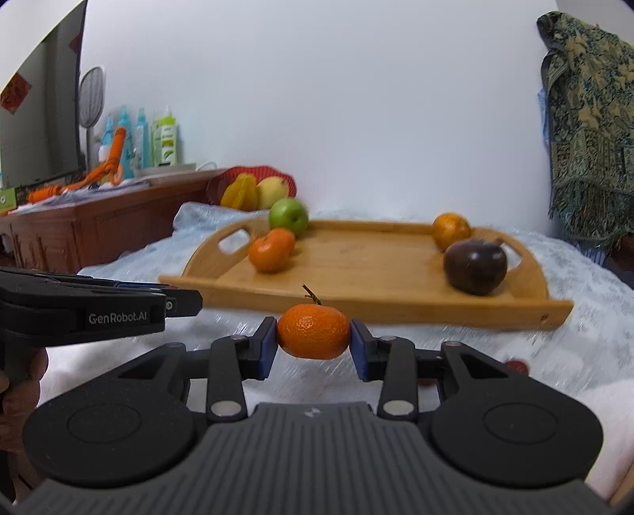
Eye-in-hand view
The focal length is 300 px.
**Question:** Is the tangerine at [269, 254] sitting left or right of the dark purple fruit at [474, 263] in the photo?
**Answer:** left

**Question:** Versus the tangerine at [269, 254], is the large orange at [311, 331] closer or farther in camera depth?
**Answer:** closer

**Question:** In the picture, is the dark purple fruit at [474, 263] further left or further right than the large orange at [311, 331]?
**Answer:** right

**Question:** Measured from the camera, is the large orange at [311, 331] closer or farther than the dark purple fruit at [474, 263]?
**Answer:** closer

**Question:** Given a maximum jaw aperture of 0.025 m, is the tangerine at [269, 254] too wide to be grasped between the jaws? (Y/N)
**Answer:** Y.

